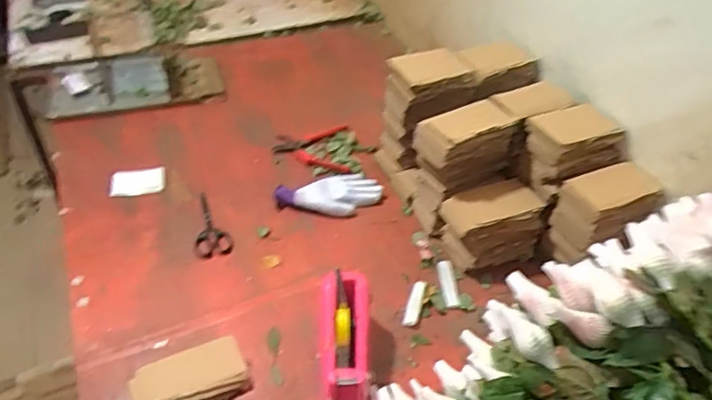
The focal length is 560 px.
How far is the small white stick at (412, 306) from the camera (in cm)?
93.6
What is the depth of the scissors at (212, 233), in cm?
101.6
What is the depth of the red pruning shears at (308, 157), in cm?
120.2
